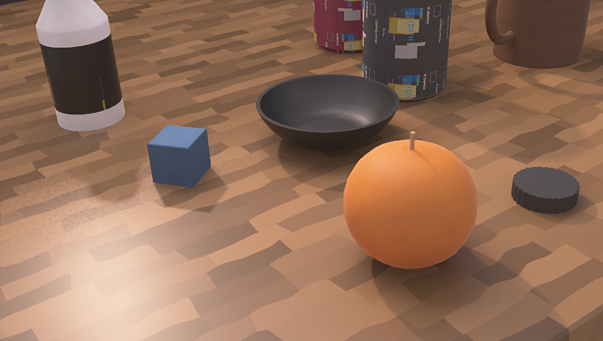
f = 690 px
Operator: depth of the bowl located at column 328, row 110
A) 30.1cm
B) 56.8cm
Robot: B
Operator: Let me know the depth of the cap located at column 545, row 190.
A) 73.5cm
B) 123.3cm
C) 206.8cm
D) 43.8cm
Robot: D
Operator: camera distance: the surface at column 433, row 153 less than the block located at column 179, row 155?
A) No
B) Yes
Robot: B
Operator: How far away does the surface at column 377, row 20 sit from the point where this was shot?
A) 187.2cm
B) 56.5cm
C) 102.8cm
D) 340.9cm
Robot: B
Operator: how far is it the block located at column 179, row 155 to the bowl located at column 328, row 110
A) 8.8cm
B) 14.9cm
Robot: B
